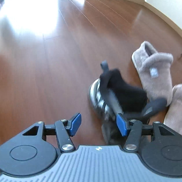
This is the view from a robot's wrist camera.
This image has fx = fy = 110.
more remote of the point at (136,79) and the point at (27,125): point at (136,79)
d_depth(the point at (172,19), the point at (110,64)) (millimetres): 380
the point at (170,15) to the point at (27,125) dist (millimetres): 1478
